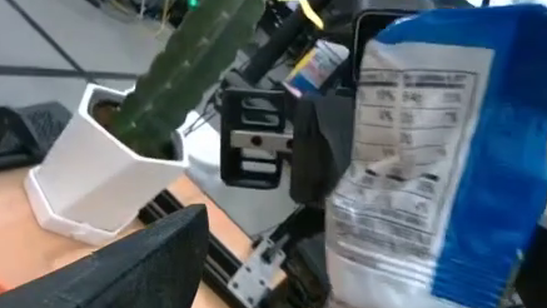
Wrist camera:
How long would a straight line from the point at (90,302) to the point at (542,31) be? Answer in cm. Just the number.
8.9

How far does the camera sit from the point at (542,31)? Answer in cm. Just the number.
6.9

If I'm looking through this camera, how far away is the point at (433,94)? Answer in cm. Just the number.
8.1

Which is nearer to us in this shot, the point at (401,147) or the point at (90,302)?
point at (90,302)

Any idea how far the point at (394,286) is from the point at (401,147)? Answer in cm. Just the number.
2.9

